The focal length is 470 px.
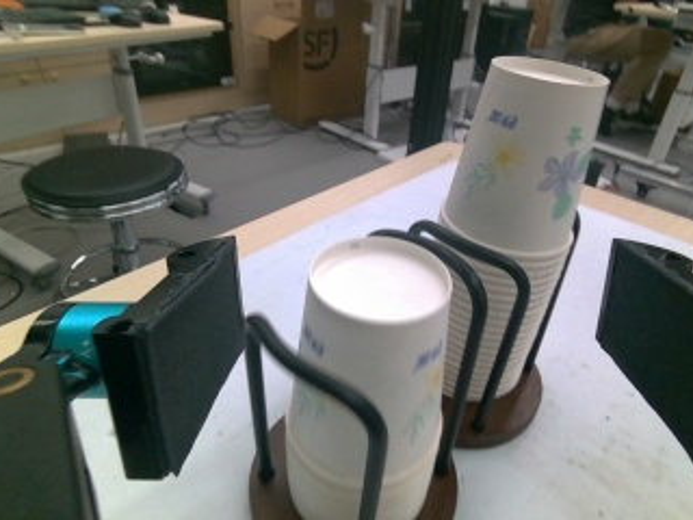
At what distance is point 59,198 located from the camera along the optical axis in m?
0.94

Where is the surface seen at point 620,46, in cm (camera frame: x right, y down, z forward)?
(158.3, -123.4, 258.4)

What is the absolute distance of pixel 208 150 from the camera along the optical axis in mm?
2252

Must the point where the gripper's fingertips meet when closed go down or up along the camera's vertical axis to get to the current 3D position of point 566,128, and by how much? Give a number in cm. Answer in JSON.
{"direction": "up", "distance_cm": 6.3}

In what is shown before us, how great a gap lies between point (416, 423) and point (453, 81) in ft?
8.72

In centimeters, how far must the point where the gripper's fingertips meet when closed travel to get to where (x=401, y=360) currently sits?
5.6

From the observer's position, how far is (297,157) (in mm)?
2237

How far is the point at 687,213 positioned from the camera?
6.291 ft

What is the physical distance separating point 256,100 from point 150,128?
63.6 centimetres

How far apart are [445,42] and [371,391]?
1.30 m

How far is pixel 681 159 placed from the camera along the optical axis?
2522mm

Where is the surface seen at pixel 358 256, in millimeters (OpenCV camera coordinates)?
(5, -1, 189)

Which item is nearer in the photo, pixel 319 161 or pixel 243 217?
pixel 243 217

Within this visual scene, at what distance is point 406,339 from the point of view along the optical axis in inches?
6.20

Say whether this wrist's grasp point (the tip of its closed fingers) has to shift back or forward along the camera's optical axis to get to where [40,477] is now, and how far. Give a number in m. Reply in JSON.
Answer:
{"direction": "back", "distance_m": 0.063}

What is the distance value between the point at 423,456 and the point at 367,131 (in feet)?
7.48

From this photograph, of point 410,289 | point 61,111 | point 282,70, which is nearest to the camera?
point 410,289

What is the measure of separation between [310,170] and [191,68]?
35.90 inches

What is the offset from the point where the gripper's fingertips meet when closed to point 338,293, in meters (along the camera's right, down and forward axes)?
(-0.021, 0.006, 0.057)

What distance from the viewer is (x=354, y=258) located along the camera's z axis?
18.8 cm

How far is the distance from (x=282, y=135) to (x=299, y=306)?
7.372 ft

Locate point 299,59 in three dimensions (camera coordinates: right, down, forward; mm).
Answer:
(-228, -1001, 2350)

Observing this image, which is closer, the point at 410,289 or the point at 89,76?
the point at 410,289

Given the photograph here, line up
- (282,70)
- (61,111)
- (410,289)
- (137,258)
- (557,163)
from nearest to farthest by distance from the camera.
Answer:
(410,289) < (557,163) < (137,258) < (61,111) < (282,70)

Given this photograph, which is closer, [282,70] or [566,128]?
[566,128]

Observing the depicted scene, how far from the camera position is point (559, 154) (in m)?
0.20

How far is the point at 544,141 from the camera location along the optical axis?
19.8cm
